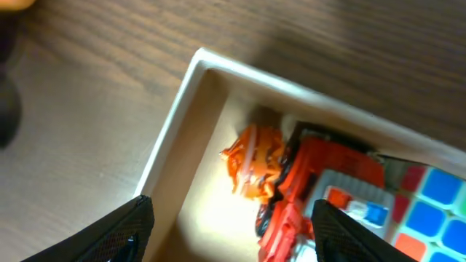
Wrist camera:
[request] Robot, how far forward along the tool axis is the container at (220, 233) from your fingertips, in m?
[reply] ~0.069 m
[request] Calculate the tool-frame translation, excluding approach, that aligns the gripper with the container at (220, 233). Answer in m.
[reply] 0.008 m left, 0.087 m down
